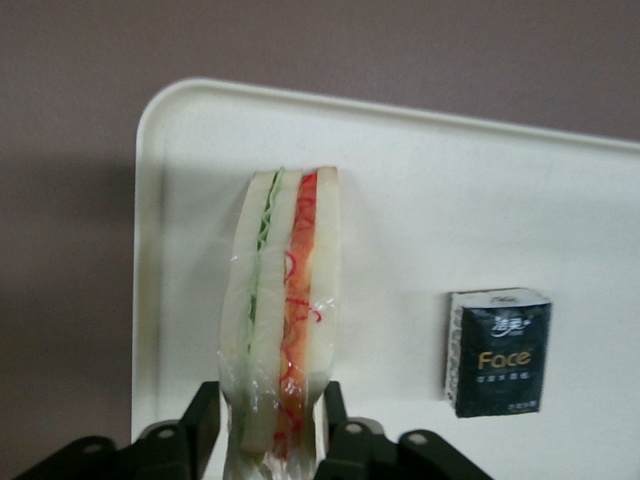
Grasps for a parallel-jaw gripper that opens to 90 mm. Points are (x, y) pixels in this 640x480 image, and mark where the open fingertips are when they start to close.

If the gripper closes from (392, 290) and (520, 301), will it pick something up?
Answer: No

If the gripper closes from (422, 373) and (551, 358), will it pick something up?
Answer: Yes

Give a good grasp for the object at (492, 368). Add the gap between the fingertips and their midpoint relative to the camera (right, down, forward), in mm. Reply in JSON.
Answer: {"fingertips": [[426, 347], [552, 350]], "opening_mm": 84, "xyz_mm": [107, 67, 247]}

